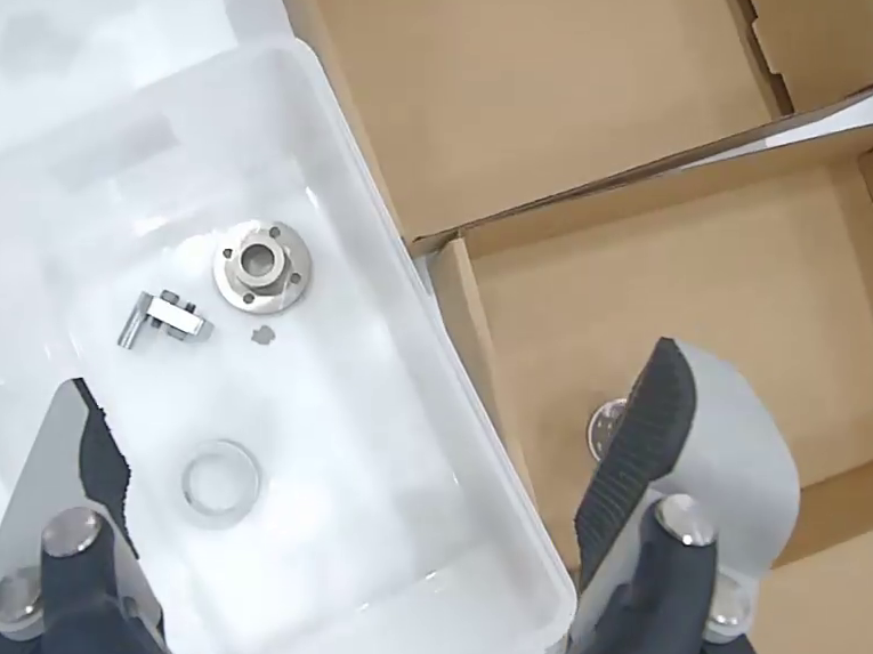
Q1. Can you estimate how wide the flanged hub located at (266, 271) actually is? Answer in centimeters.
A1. 5.7 cm

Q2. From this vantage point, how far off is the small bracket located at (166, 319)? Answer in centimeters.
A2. 31.8 cm

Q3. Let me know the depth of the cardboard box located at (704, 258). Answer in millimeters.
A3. 354 mm

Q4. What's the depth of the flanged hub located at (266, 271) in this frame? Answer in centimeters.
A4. 32.9 cm

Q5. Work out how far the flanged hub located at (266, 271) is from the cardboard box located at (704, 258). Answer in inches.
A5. 11.0 in

